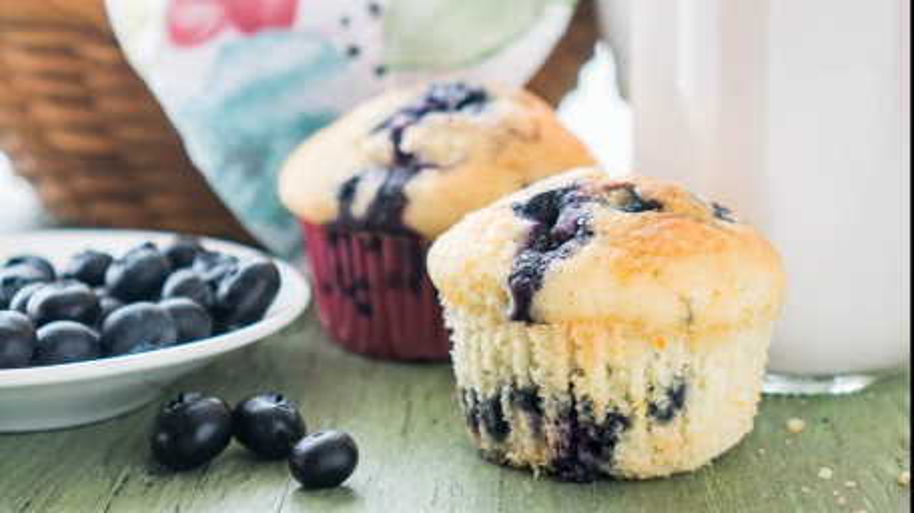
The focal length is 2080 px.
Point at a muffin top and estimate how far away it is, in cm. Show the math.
Pixel: (610, 257)
Opposite edges: (433, 249), (782, 269)
Span in pixels = √((782 - 433)² + (269 - 249)²) = 350 px
Real span ≈ 6.7 cm
Depth = focal length · real span / span in pixels = 2080 · 6.7 / 350 = 39.8 cm
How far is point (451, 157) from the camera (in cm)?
46.4
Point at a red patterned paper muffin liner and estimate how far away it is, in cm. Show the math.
Pixel: (375, 295)
Opposite edges: (301, 223), (445, 359)
Span in pixels = √((445 - 301)² + (359 - 223)²) = 198 px
Real span ≈ 4.6 cm
Depth = focal length · real span / span in pixels = 2080 · 4.6 / 198 = 48.3 cm
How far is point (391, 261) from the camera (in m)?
0.470
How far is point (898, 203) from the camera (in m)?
0.441
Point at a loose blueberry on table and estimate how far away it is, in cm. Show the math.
Pixel: (191, 431)
Opposite edges: (155, 455), (227, 405)
Span in pixels = √((227 - 155)² + (455 - 405)²) = 88 px
Real span ≈ 1.7 cm
Depth = focal length · real span / span in pixels = 2080 · 1.7 / 88 = 40.2 cm
